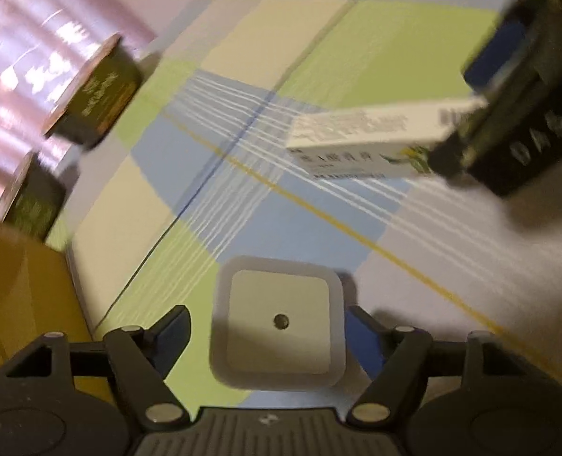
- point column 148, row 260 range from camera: 30.2 cm
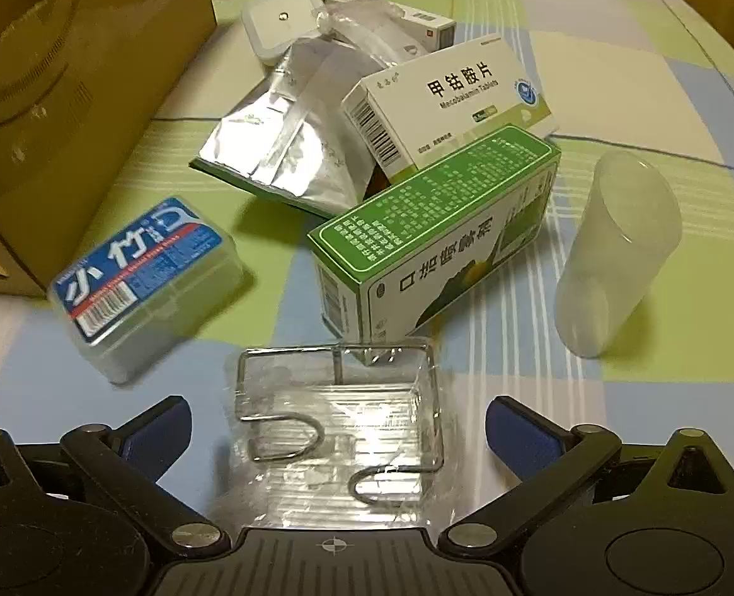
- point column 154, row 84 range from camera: 31.1 cm
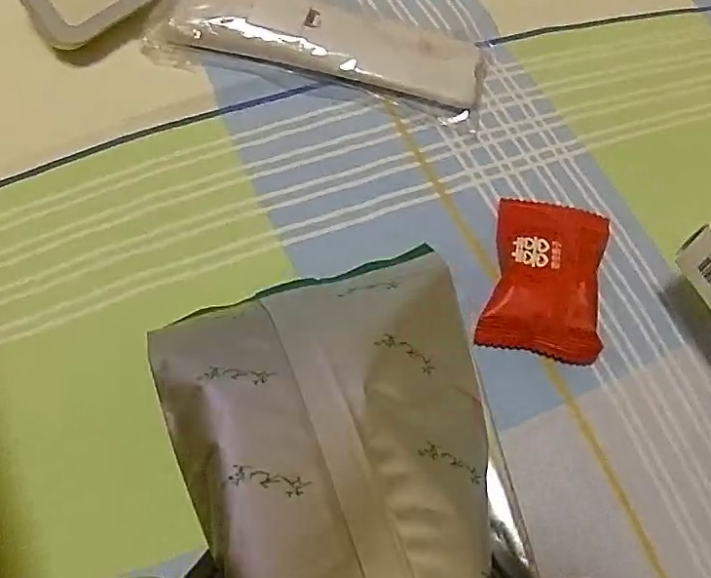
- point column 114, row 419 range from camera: 23.7 cm
